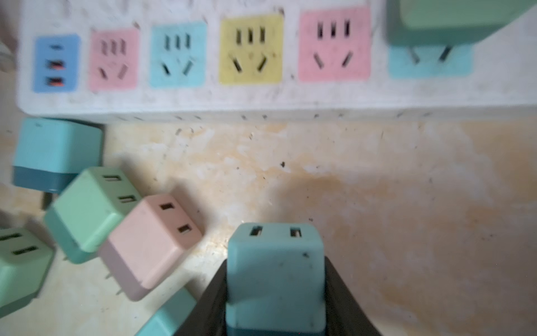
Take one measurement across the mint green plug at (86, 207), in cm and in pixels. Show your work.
True span ~ 4.0 cm
Opposite edges: (65, 188), (112, 230)
Span in pixels = sqrt((112 - 65)**2 + (230 - 188)**2) = 63 px
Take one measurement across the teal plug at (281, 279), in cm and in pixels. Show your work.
True span ~ 3.5 cm
Opposite edges: (226, 279), (324, 279)
Span in pixels = 324 - 226 = 98 px
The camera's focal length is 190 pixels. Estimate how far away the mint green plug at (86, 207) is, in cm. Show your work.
Distance from the camera = focal length * true span / span in pixels = 190 * 4.0 / 63 = 12.1 cm
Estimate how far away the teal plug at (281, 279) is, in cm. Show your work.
Distance from the camera = focal length * true span / span in pixels = 190 * 3.5 / 98 = 6.8 cm
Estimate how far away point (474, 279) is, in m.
0.108
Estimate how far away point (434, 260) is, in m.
0.111
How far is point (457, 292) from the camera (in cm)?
10.9
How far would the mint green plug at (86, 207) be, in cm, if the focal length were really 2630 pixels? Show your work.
Distance from the camera = focal length * true span / span in pixels = 2630 * 4.0 / 63 = 167.0 cm
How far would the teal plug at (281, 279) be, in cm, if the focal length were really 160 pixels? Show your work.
Distance from the camera = focal length * true span / span in pixels = 160 * 3.5 / 98 = 5.7 cm
